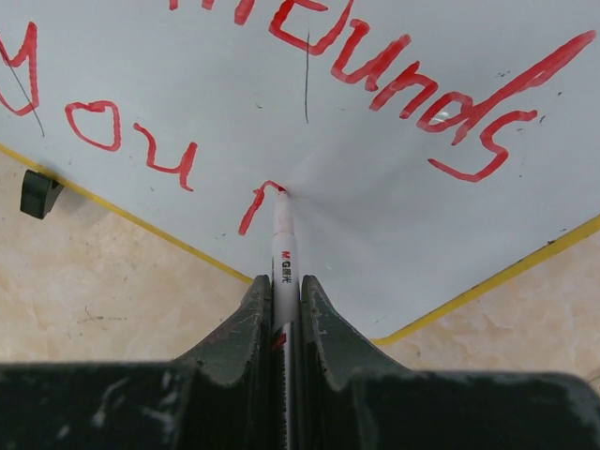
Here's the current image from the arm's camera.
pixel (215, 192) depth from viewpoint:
20.1 centimetres
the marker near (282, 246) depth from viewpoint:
14.6 centimetres
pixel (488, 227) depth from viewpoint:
16.2 centimetres
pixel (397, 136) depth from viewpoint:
14.6 centimetres
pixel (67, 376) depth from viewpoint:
3.3 centimetres
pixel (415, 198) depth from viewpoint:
16.3 centimetres
